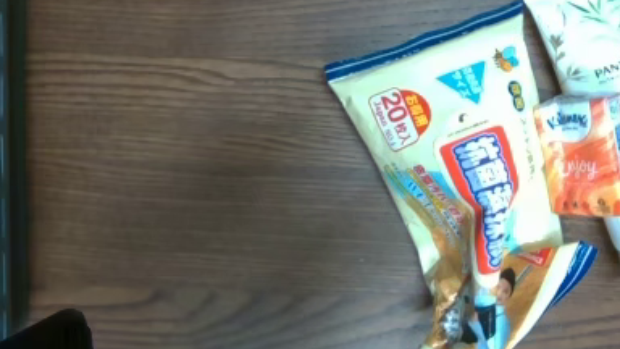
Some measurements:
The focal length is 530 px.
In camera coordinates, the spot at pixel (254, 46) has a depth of thirty-six centimetres.
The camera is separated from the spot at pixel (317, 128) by thirty-six centimetres.
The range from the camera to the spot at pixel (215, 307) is thirty-eight centimetres.
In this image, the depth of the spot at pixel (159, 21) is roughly thirty-six centimetres.
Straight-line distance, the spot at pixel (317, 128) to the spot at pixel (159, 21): thirteen centimetres.
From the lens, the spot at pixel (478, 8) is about thirty-five centimetres away.
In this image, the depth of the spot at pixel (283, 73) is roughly thirty-six centimetres.
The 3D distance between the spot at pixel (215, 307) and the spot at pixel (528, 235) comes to twenty-two centimetres.
